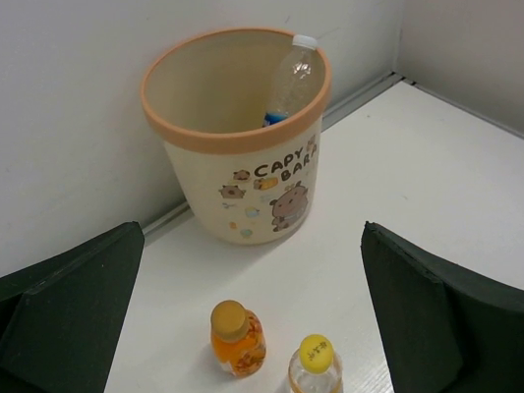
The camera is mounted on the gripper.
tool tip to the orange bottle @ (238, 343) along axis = 2.2 inches
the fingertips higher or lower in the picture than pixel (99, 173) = lower
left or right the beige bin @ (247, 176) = left
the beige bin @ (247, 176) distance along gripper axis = 8.8 inches
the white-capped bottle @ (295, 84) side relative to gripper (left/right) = right
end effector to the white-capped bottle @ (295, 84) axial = 13.2 inches
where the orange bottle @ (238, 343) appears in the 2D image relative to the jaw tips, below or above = below
